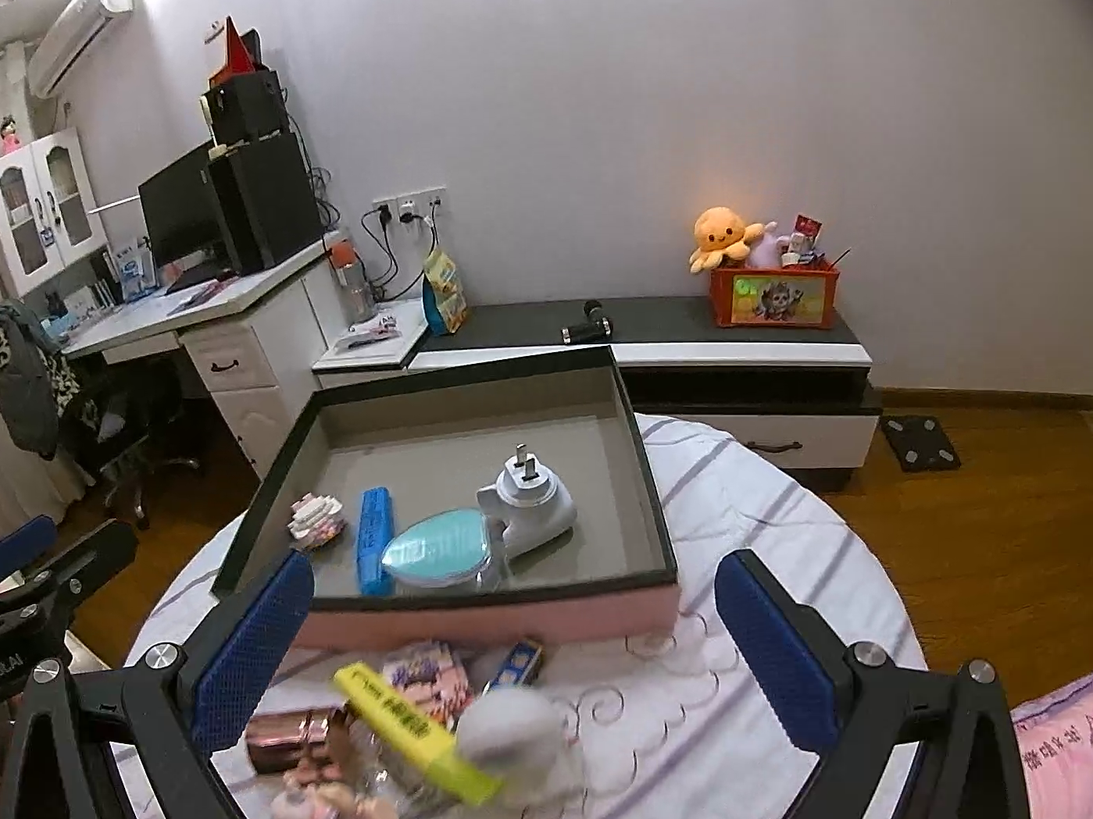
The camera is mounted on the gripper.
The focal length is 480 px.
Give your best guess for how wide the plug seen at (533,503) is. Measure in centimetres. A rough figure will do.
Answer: 5 cm
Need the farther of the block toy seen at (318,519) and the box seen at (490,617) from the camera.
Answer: The block toy
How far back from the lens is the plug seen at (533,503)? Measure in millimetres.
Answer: 292 mm
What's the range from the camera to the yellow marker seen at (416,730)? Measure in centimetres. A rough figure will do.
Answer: 19 cm
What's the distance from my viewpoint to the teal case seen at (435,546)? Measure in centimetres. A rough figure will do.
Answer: 28 cm
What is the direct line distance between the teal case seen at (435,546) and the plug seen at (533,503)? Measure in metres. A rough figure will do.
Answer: 0.07 m
